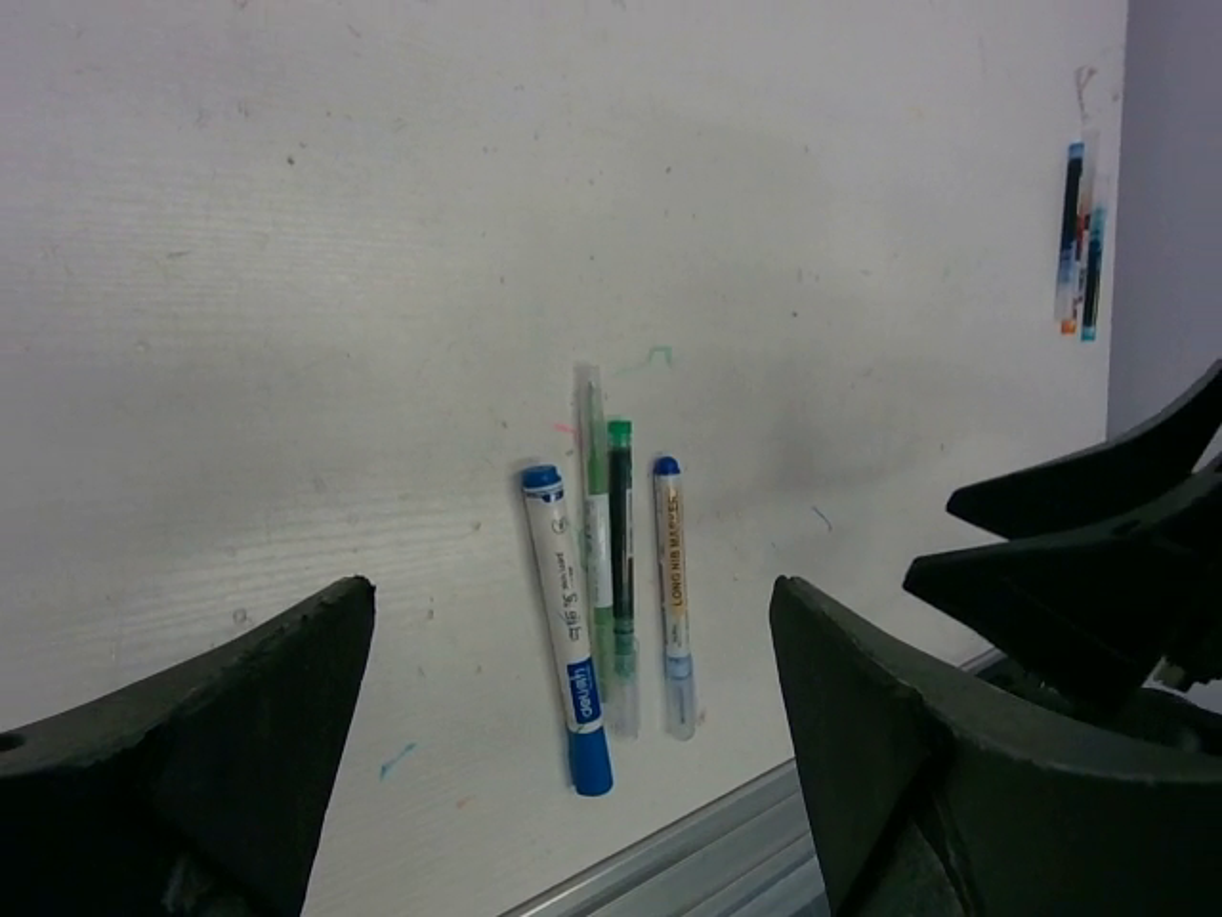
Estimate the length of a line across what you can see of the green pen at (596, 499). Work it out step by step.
Actual size ≈ 14.3 cm
Endpoints: (590, 365), (605, 699)
Apparent size = √((605 − 590)² + (699 − 365)²) = 334 px
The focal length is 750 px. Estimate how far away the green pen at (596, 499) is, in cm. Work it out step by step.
Distance from the camera = focal length × actual size ÷ apparent size = 750 × 14.3 ÷ 334 = 32.1 cm
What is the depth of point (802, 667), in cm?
12.7
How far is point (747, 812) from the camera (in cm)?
39.6
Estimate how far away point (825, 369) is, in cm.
41.1
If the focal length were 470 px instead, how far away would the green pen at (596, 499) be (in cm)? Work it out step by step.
Distance from the camera = focal length × actual size ÷ apparent size = 470 × 14.3 ÷ 334 = 20.1 cm
